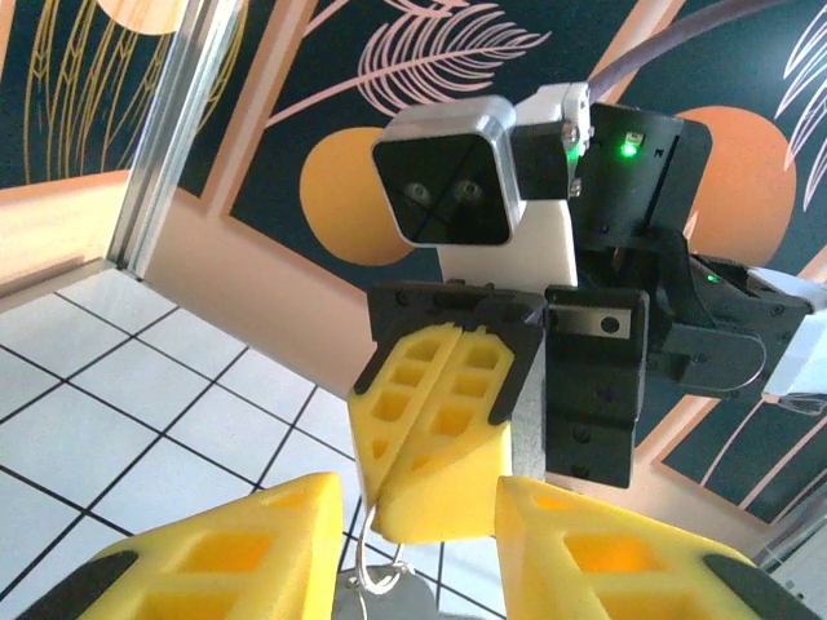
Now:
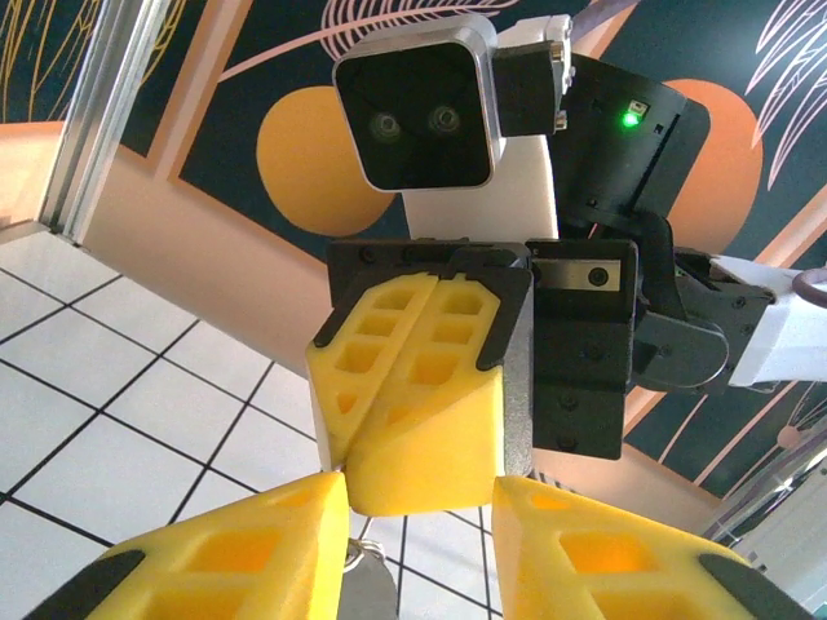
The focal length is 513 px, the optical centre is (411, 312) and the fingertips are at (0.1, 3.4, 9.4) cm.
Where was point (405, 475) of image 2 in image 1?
[426, 513]
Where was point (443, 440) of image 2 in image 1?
[458, 485]
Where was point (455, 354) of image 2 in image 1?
[471, 407]
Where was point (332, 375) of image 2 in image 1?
[368, 421]
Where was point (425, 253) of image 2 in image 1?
[454, 299]
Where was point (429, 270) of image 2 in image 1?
[455, 320]
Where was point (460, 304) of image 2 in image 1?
[479, 357]
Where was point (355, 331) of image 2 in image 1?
[389, 380]
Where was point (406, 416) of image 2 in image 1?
[428, 463]
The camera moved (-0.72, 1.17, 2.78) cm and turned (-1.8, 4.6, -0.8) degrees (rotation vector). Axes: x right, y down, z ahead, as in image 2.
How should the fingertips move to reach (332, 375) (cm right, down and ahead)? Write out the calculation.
Match in image 1: (368, 421)
Lens distortion: small
With the camera's turn undone = (368, 421) rotated by (1.8, -4.6, 0.8) degrees = (325, 404)
Shift in y = 404 − 375 = 29 px
Pixels from centre = 404 − 312 = 92 px
Depth = (focal length × move down − pixels from centre × move ahead) / shift = (513 × 1.17 − 92 × 2.78) / 29 = (600.21 − 255.76) / 29 = 344.45 / 29 = 11.9 cm
Right of the camera = (x − centre x) × depth / focal length = (332 − 411) × 11.9 / 513 = -1.8 cm
Down from the camera = (y − centre y) × depth / focal length = (375 − 312) × 11.9 / 513 = 1.5 cm
Offset = (right, down, depth) − fingertips = (-1.8, 1.5, 11.9) − (0.1, 3.4, 9.4) = (-1.9, -1.9, 2.5) cm
Between the fingers? no
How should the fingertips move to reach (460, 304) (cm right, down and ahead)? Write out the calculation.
Match in image 1: (479, 357)
Lens distortion: small
With the camera's turn undone = (479, 357) rotated by (1.8, -4.6, 0.8) degrees = (437, 341)
Shift in y = 341 − 304 = 37 px
Pixels from centre = 341 − 312 = 29 px
Depth = (focal length × move down − pixels from centre × move ahead) / shift = (513 × 1.17 − 29 × 2.78) / 37 = (600.21 − 80.62) / 37 = 519.59 / 37 = 14.0 cm
Right of the camera = (x − centre x) × depth / focal length = (460 − 411) × 14.0 / 513 = 1.3 cm
Down from the camera = (y − centre y) × depth / focal length = (304 − 312) × 14.0 / 513 = -0.2 cm
Offset = (right, down, depth) − fingertips = (1.3, -0.2, 14.0) − (0.1, 3.4, 9.4) = (1.2, -3.6, 4.6) cm
Between the fingers? no
